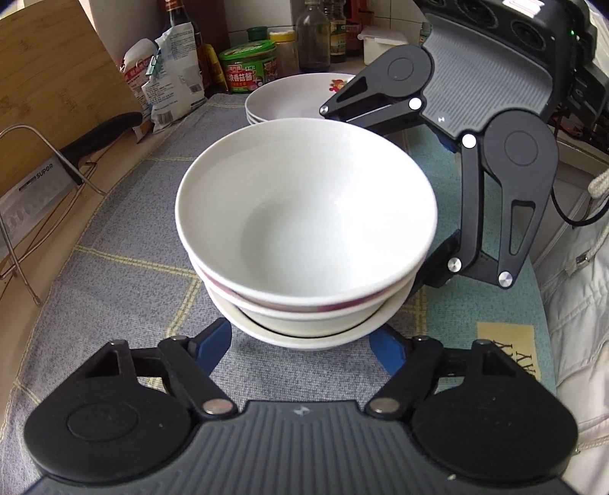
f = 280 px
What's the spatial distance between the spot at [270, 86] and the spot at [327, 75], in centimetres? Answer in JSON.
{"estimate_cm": 8.4}
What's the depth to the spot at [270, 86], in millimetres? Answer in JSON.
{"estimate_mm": 318}
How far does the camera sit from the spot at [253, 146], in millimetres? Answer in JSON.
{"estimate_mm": 137}
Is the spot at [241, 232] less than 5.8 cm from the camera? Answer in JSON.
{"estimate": false}
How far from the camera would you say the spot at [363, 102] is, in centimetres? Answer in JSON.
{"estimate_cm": 15.9}
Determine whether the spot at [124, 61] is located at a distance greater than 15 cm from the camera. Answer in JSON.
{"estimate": true}
